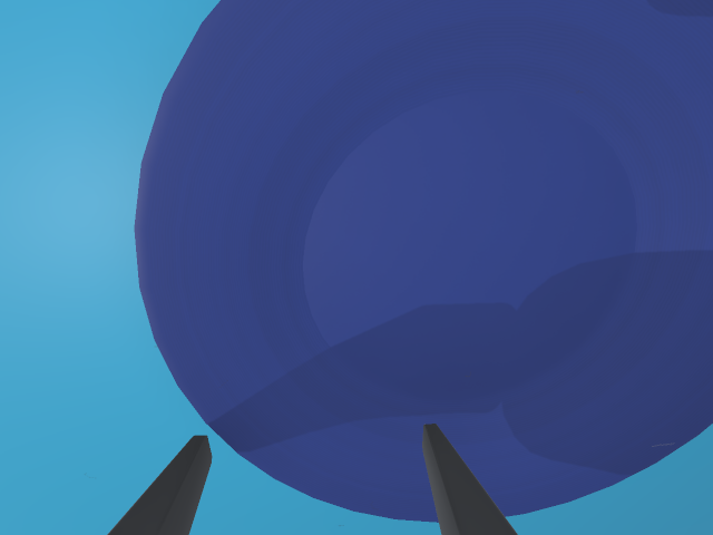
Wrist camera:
The spot at pixel (380, 59) appears at a camera distance of 0.090 m.
The plate at (438, 241) lies at roughly 0.115 m from the camera.
Weighing the spot at pixel (478, 21) against the spot at pixel (647, 208) for camera distance, the nearer is the spot at pixel (478, 21).
